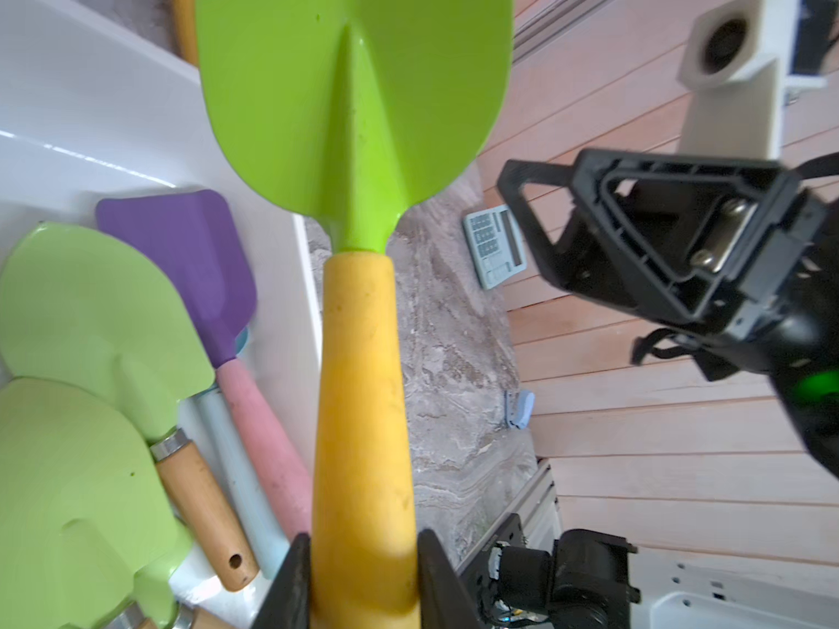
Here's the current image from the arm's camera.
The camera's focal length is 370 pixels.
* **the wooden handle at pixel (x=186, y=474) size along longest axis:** 8 centimetres
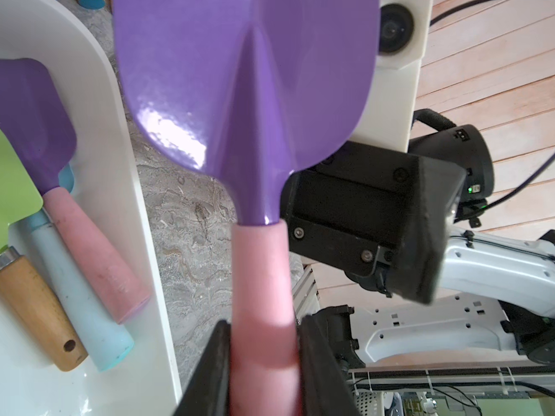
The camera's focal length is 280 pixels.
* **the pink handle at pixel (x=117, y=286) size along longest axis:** 10 centimetres
